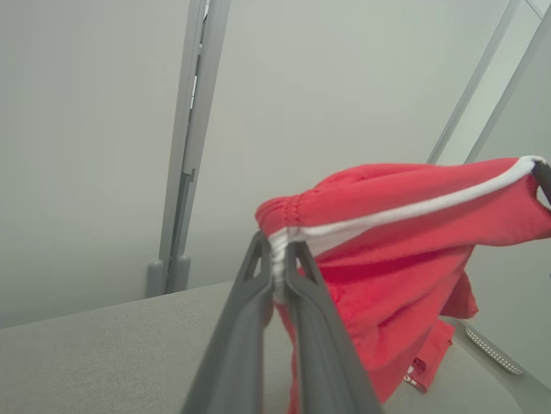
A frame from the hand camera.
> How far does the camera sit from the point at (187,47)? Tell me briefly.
563 millimetres, roughly.
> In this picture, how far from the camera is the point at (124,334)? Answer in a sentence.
The point at (124,334) sits about 438 millimetres away.
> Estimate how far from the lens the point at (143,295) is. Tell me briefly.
Somewhere near 763 millimetres.
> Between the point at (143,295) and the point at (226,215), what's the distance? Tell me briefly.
Roughly 296 millimetres in a straight line.
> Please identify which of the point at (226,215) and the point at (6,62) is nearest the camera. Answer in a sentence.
The point at (6,62) is nearer the lens.
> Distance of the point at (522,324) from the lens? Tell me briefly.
Maybe 918 millimetres.
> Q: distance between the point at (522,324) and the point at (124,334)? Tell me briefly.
Best guess: 1162 millimetres.
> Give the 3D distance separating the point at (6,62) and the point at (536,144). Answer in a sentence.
It comes to 1341 millimetres.
